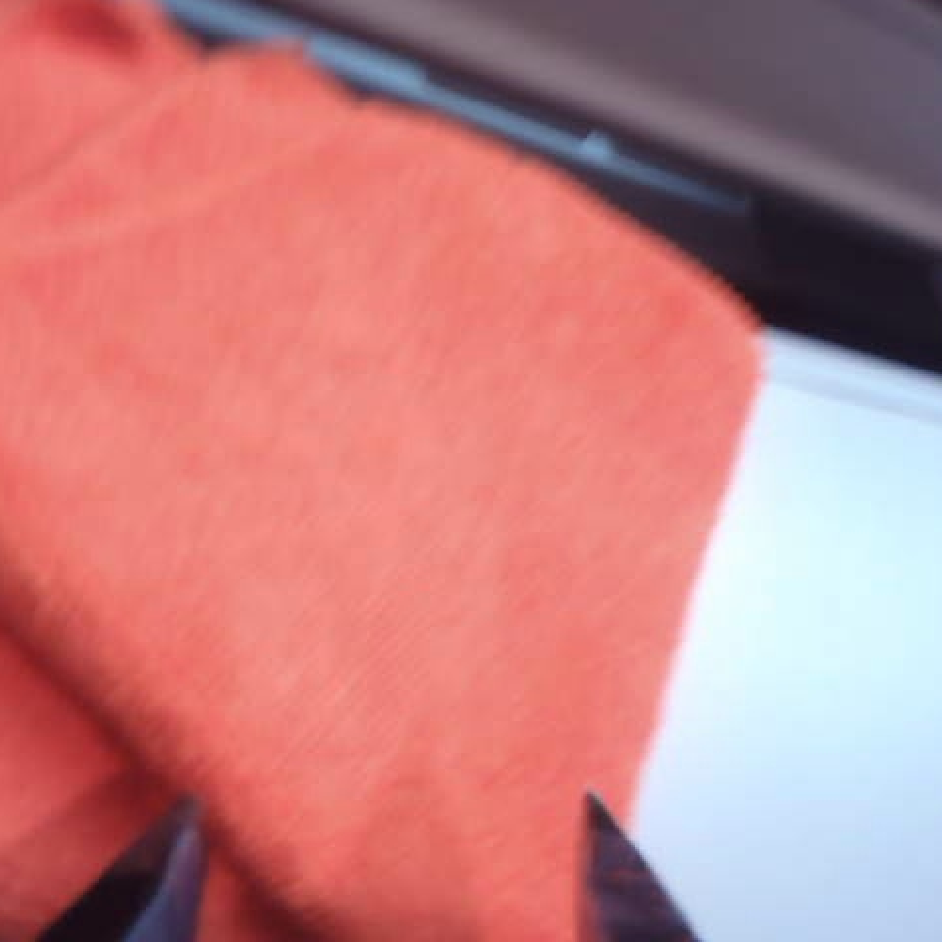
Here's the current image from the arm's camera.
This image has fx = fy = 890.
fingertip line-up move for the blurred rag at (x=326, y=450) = Left 0.02 m and up 0.01 m
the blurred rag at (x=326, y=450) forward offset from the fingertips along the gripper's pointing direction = 0.07 m
